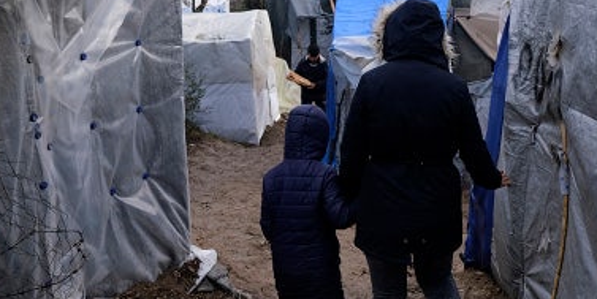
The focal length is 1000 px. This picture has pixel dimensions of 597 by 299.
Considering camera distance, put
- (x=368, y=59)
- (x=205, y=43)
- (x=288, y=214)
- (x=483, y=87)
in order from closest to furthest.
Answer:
(x=288, y=214)
(x=483, y=87)
(x=368, y=59)
(x=205, y=43)

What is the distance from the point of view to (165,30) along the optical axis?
23.1ft

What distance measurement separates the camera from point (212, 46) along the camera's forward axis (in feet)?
52.7

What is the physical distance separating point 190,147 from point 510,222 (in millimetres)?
8834

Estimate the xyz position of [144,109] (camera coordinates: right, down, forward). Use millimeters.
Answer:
(-1037, -268, 6849)

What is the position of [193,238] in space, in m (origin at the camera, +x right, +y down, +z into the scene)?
(-0.93, 0.79, 9.01)

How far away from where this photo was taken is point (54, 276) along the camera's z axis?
5.52 metres

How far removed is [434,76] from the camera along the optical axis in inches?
170

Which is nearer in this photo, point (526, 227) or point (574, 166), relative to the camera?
point (574, 166)

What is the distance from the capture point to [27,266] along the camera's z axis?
531 centimetres

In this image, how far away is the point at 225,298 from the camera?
276 inches

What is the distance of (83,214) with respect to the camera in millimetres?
6072

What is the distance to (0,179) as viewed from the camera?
15.4 feet

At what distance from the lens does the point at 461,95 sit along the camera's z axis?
4.32 metres

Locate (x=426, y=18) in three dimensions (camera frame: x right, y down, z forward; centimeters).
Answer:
(57, -58, 438)

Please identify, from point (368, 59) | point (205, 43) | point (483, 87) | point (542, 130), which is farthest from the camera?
point (205, 43)

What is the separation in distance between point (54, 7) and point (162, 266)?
6.94 feet

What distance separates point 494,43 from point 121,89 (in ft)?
20.4

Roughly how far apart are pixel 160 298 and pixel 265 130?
11.1 meters

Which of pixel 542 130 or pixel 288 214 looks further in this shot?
pixel 542 130

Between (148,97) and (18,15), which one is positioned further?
(148,97)

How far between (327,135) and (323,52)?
16484mm

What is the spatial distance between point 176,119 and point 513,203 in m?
2.45
